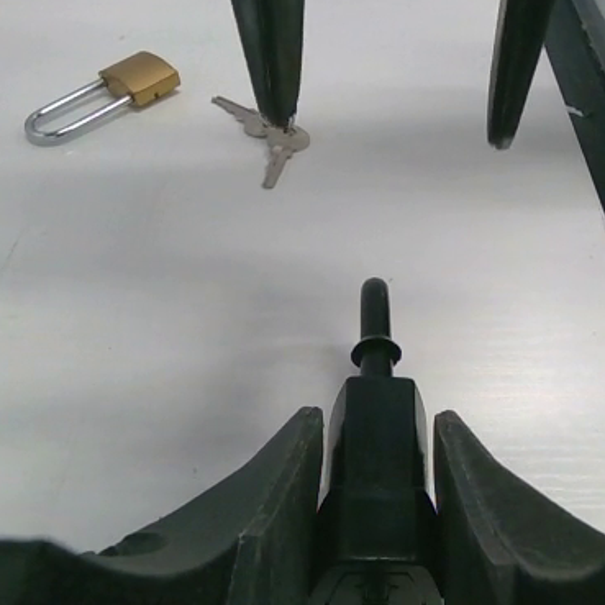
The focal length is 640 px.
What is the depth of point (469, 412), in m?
0.207
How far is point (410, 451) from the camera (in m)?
0.134
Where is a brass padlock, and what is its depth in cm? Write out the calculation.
Location: (138, 79)
Edges: (29, 135), (169, 65)
Apparent span = sqrt((169 - 29)^2 + (135 - 65)^2) = 157 px
True span ≈ 7.3 cm
Distance from the camera = focal length * true span / apparent span = 640 * 7.3 / 157 = 29.8 cm
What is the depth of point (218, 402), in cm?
20.4
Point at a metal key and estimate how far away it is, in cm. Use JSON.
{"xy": [284, 143], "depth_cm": 29.2}
